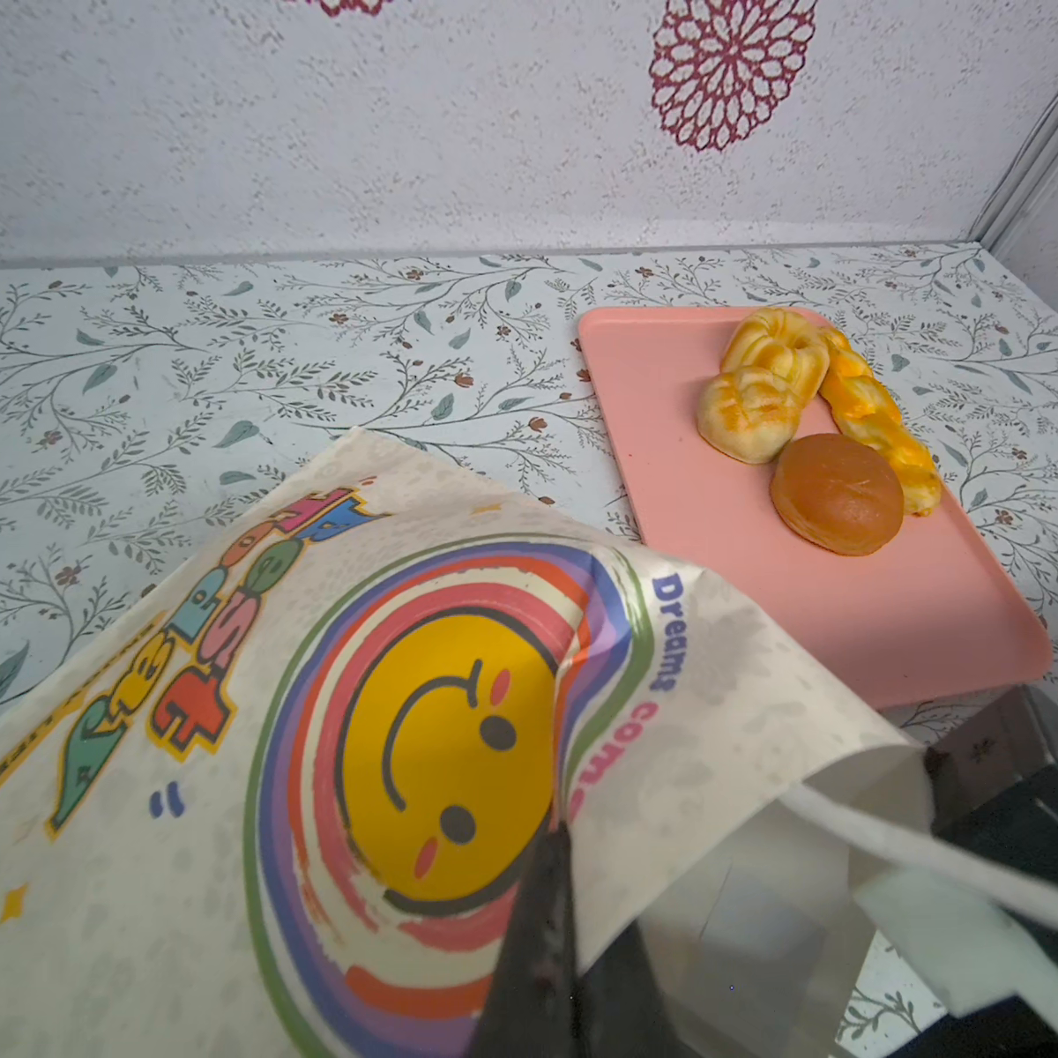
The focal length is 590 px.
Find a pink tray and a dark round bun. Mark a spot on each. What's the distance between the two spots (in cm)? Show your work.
Pink tray: at (916, 619), depth ~ 42.1 cm
Dark round bun: at (834, 479), depth ~ 42.8 cm
Difference in the image plane ~ 10.9 cm
Depth difference = 42.8 - 42.1 = 0.7 cm
Straight-line distance = sqrt(difference in the image plane**2 + depth difference**2) = sqrt(10.9**2 + 0.7**2) = 10.9 cm
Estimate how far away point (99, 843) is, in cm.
14.3
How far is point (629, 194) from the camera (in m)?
0.649
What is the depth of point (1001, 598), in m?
0.442
